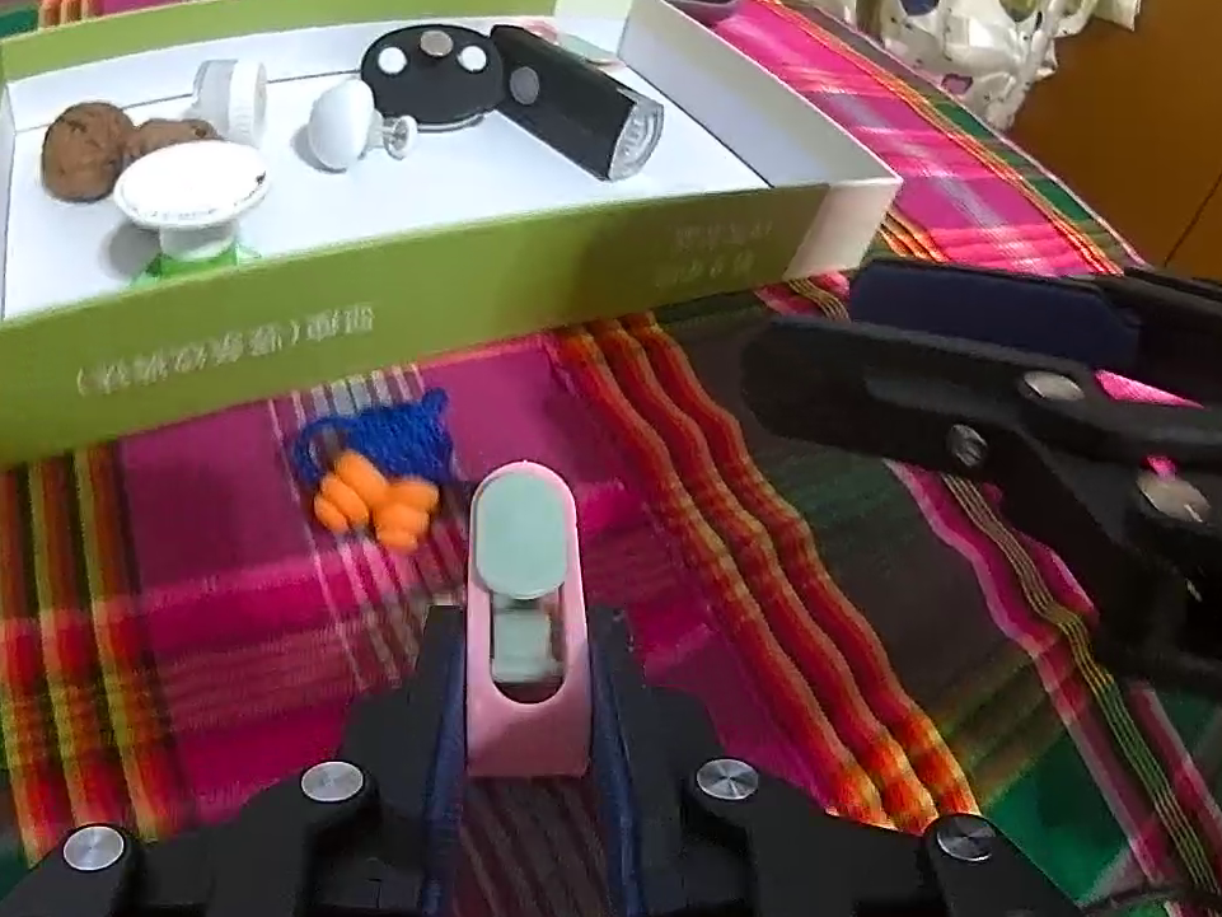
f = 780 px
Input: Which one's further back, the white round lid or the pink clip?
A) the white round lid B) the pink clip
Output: A
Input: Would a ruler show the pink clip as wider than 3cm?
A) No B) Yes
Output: A
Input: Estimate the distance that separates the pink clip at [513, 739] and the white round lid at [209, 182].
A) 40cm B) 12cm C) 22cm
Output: B
